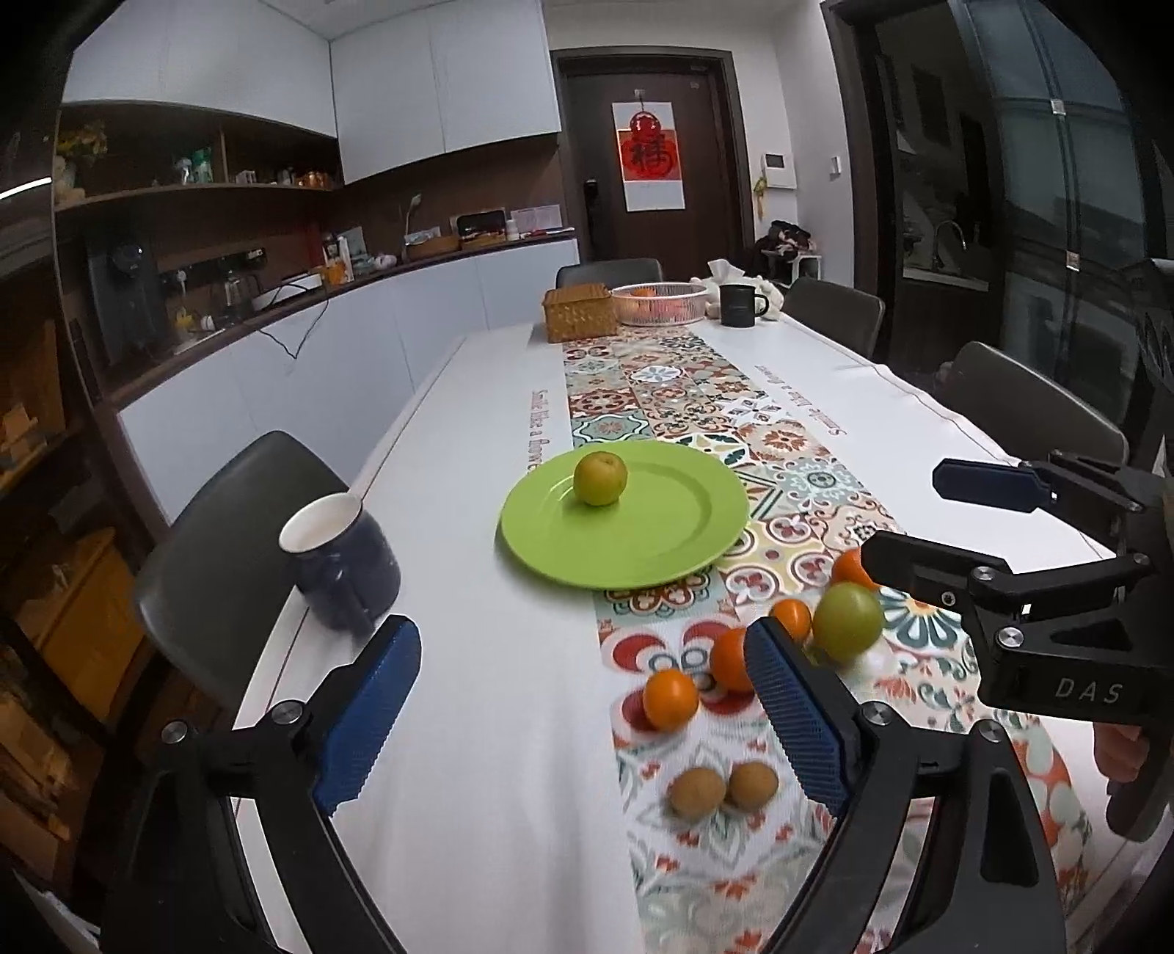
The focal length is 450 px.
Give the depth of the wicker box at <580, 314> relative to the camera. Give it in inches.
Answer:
~37.2 in
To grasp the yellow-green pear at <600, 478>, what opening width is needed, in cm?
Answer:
~4.8 cm
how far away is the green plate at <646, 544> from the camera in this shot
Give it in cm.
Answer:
~36.9 cm
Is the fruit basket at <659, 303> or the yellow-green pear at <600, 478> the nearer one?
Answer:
The yellow-green pear
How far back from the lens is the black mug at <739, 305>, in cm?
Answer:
~92.1 cm
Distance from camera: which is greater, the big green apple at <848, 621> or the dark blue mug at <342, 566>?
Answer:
The dark blue mug
